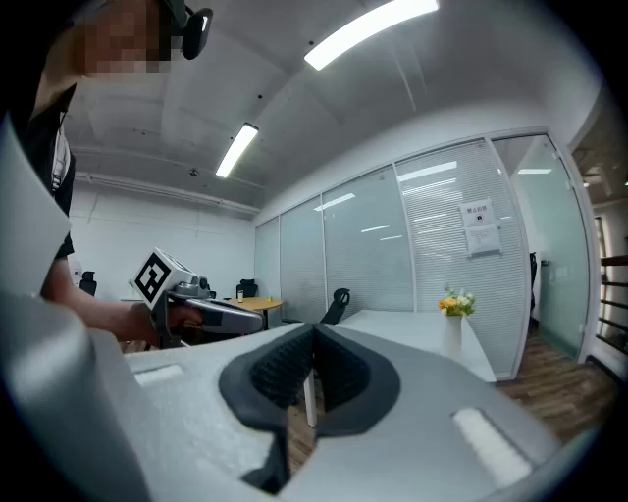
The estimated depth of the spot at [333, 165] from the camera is two hundred fifteen centimetres.
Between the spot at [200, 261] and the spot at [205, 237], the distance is fifty-five centimetres.
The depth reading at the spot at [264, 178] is three hundred forty-seven centimetres.
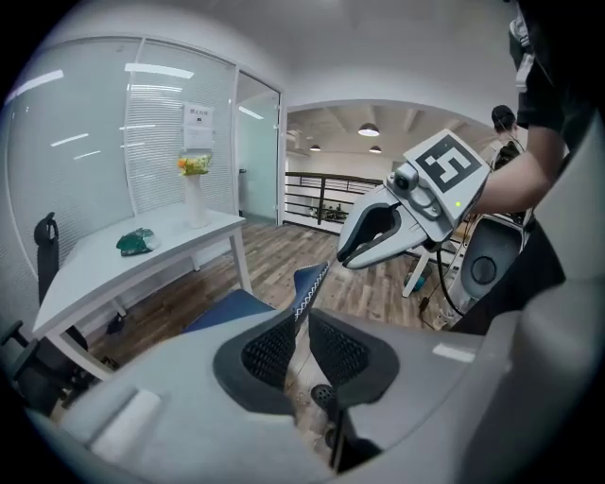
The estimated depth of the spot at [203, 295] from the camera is one hundred thirteen centimetres.
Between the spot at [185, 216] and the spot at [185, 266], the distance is ninety-three centimetres.
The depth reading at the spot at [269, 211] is two hundred seventy-nine centimetres.
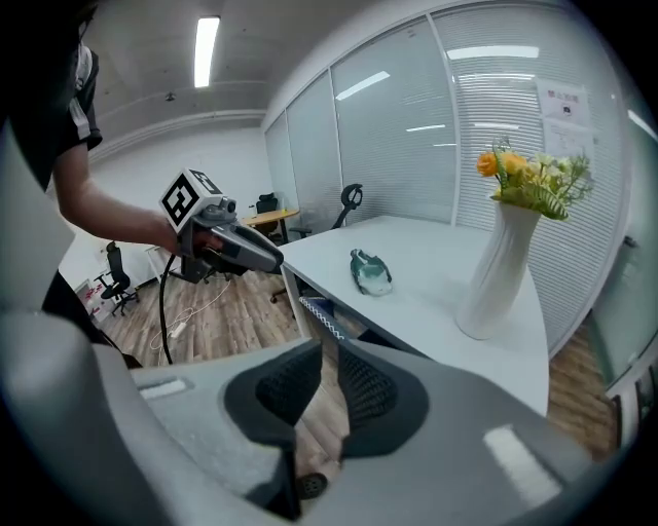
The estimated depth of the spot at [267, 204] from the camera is three hundred three centimetres.
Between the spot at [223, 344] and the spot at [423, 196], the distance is one hundred ninety-nine centimetres.
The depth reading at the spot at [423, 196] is one hundred centimetres.
